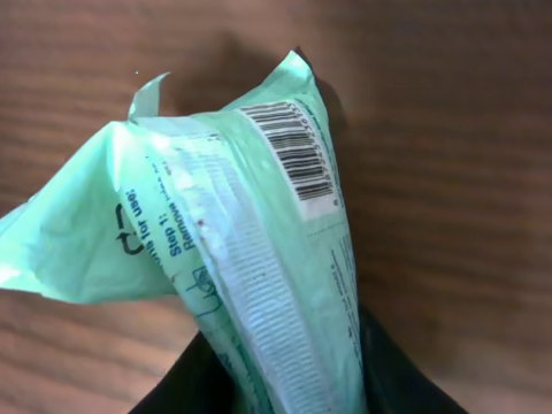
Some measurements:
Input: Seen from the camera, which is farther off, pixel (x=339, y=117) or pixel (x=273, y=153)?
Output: Pixel (x=339, y=117).
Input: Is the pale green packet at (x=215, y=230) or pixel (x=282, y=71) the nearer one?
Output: The pale green packet at (x=215, y=230).
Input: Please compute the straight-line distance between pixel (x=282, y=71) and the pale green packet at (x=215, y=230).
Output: 54 millimetres.
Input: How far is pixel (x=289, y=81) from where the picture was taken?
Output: 95 millimetres.
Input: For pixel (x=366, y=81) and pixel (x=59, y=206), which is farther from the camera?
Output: Pixel (x=366, y=81).
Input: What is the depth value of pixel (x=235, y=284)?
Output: 64 millimetres.
